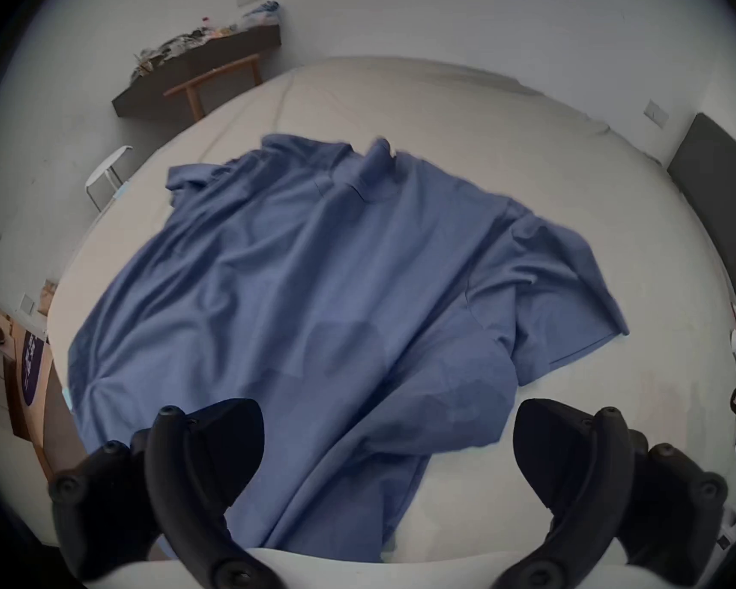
camera range to point (305,123) ... 26.5 centimetres
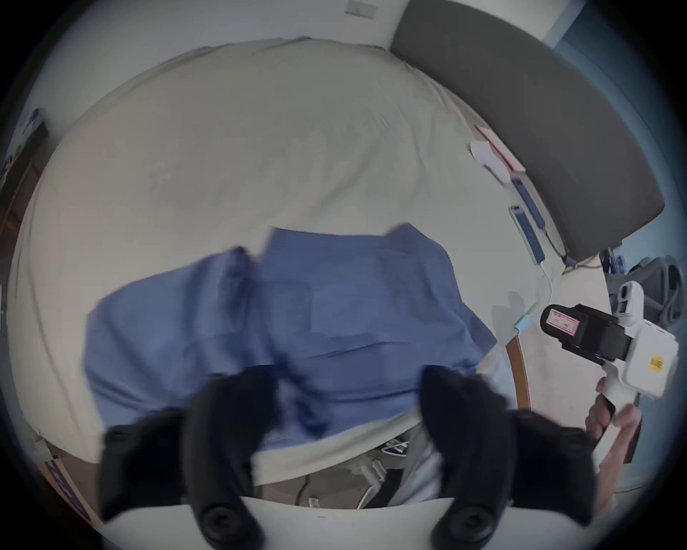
camera range to point (420,135) ... 42.2 centimetres
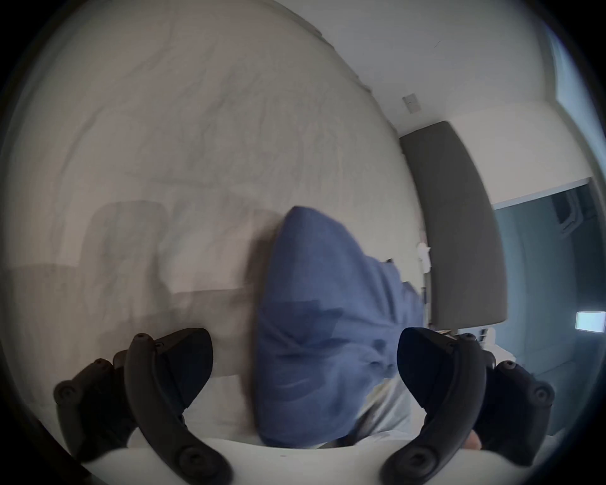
camera range to point (217,273) ... 9.3 centimetres
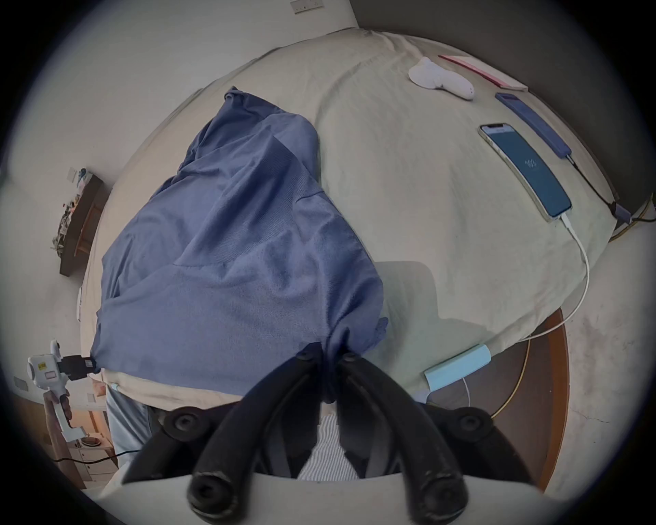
camera range to point (244,142) ... 23.8 centimetres
